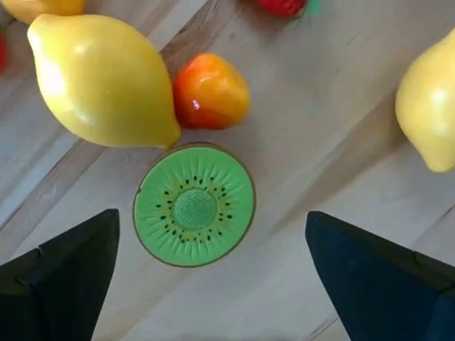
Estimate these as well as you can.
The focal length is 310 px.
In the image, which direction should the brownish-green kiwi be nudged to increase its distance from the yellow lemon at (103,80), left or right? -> right
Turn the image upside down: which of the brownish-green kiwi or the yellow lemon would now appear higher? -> the brownish-green kiwi
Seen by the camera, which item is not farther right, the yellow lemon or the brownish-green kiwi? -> the yellow lemon
